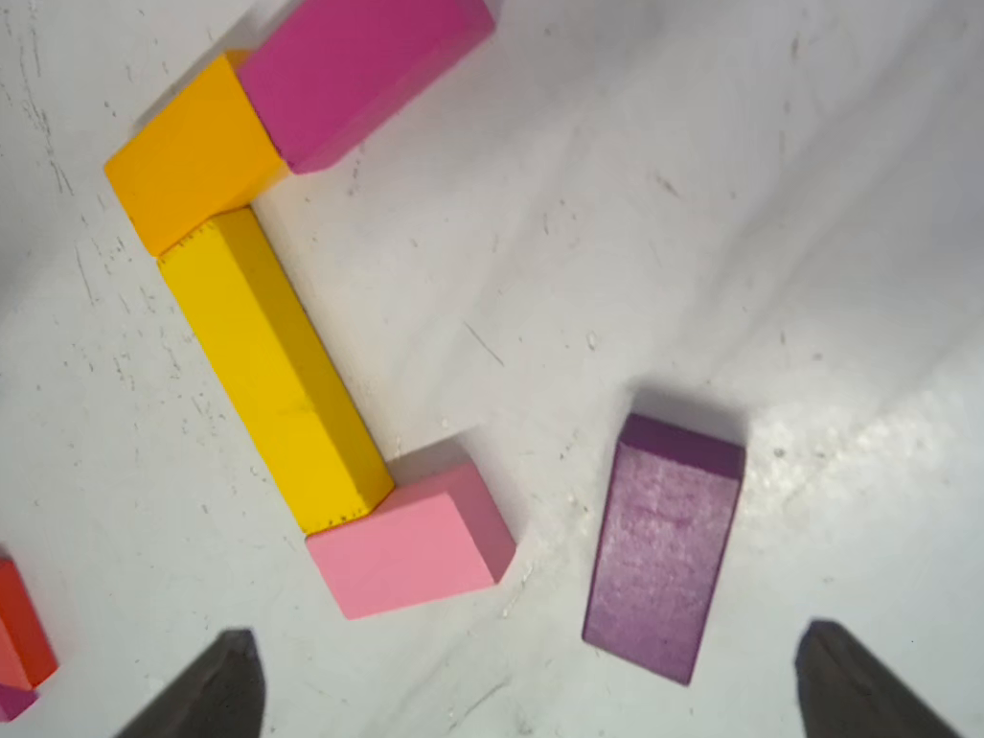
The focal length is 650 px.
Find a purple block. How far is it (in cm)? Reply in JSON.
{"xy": [677, 472], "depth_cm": 14.7}
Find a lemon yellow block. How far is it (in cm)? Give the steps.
Position in the image: (223, 272)
Edge pixels: (200, 228), (353, 519)
Apparent size = sqrt((353 - 200)**2 + (519 - 228)**2) = 329 px
Real size ~ 8.9 cm
Distance = focal length * real size / apparent size = 650 * 8.9 / 329 = 17.6 cm
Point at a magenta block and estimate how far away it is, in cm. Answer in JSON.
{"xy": [390, 21], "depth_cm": 14.1}
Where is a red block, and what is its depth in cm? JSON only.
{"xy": [0, 611], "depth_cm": 30.2}
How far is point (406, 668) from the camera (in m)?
0.22
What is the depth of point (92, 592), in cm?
28.9
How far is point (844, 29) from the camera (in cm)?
12.3
